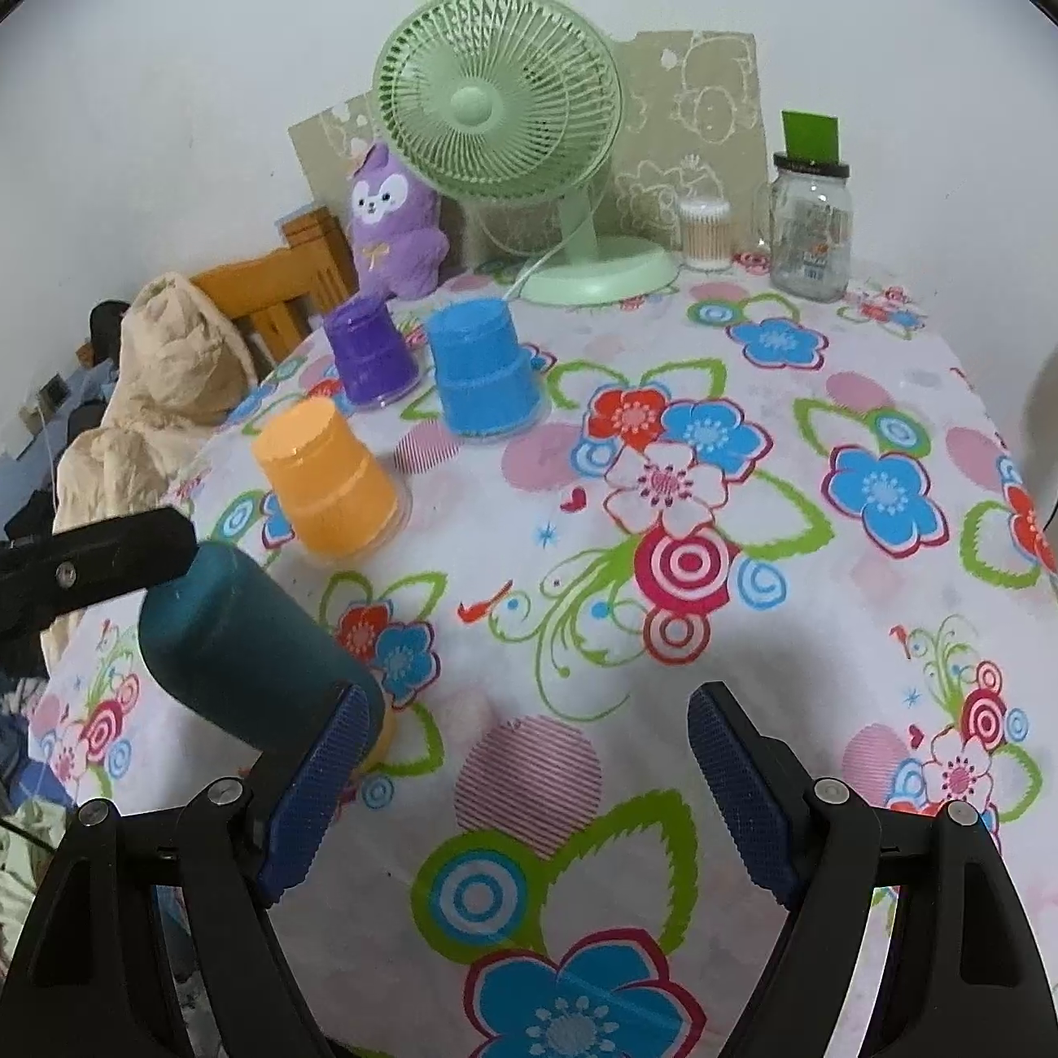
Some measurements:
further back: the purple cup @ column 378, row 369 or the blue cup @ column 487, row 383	The purple cup.
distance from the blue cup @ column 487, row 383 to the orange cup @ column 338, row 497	112 mm.
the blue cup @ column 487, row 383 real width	61 mm.
